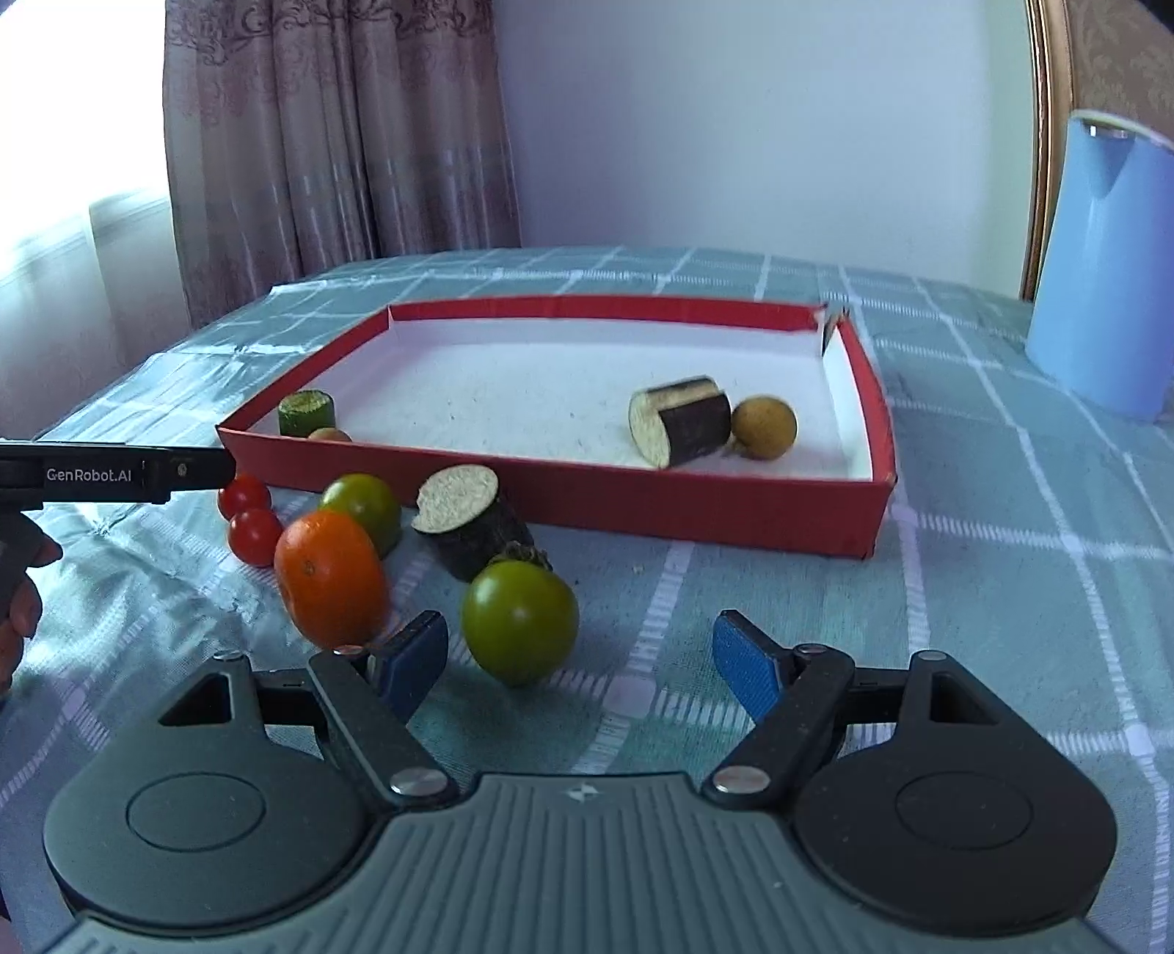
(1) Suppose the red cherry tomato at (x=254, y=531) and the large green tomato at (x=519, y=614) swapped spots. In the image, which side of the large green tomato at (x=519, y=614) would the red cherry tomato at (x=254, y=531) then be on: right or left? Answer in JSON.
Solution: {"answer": "right"}
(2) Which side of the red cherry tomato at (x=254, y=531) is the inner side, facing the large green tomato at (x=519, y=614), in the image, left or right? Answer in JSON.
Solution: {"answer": "right"}
